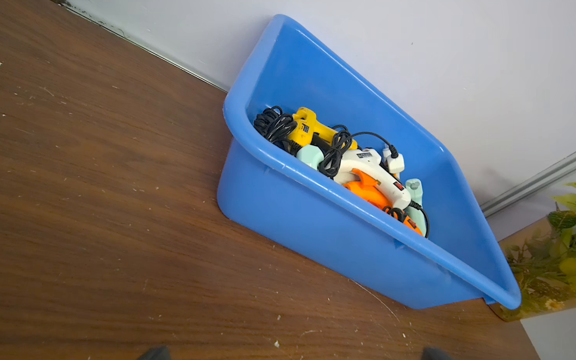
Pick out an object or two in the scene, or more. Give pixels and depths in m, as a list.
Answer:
- box (319, 235): 0.273 m

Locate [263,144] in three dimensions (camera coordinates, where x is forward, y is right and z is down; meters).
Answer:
(0.195, -0.018, -0.023)

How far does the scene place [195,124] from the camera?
35.9cm

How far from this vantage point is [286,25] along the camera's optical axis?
1.257 feet

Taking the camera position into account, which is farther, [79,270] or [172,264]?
[172,264]

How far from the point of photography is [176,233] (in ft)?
0.834

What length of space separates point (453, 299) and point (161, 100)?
1.462 ft

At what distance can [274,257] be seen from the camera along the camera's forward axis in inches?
11.75

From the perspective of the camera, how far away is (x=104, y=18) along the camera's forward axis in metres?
0.399

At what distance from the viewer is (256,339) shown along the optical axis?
235mm

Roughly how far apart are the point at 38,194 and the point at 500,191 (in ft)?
3.030

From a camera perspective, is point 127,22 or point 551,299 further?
point 551,299

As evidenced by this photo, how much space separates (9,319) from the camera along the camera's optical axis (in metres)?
0.162

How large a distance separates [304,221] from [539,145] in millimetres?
656

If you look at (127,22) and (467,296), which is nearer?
(467,296)

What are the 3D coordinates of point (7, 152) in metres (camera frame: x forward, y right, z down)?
(0.221, -0.233, -0.021)

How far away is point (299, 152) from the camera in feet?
1.086

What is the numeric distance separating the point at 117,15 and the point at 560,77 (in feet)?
2.436
